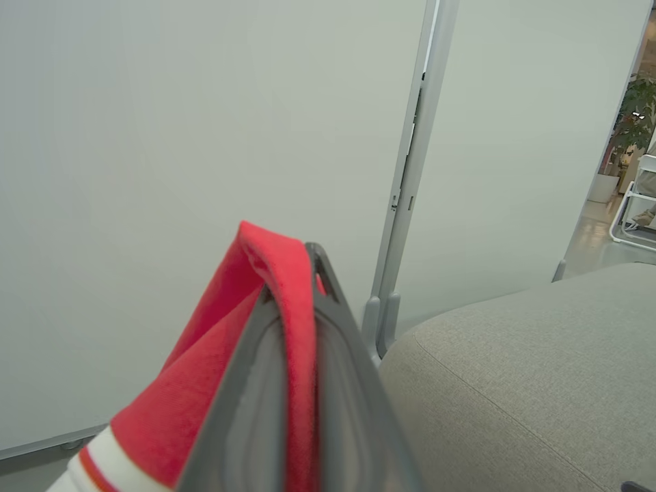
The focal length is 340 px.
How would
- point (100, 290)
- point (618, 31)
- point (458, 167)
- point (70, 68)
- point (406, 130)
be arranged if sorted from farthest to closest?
1. point (618, 31)
2. point (458, 167)
3. point (406, 130)
4. point (100, 290)
5. point (70, 68)

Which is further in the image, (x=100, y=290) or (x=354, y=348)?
(x=100, y=290)

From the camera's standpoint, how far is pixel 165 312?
0.569 metres

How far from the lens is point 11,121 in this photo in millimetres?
353

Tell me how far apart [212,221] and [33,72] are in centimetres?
31.0

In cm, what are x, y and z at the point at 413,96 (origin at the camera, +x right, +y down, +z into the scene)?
(17.9, -31.6, 70.5)

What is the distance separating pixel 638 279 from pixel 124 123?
121.1 centimetres

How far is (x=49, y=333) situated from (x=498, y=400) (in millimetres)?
653

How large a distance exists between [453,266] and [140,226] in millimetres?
848

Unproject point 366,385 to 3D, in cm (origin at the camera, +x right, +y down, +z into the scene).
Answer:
(0.7, 2.7, 6.6)

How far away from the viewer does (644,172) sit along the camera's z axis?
2.794 metres

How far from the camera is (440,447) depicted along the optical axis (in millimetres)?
476

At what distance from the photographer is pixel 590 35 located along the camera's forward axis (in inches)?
38.38

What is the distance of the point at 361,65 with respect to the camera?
0.607m

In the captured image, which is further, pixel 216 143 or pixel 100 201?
pixel 216 143

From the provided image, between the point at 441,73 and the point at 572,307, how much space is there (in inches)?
21.04

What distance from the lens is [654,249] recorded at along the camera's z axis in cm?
304.4

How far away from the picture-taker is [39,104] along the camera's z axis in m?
0.363

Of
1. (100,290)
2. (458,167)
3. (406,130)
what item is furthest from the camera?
(458,167)

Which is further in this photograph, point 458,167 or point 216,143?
point 458,167

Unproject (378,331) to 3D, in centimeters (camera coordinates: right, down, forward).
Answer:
(13.6, 22.9, 93.2)

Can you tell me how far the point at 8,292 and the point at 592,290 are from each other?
110.6cm

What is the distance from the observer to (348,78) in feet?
1.975
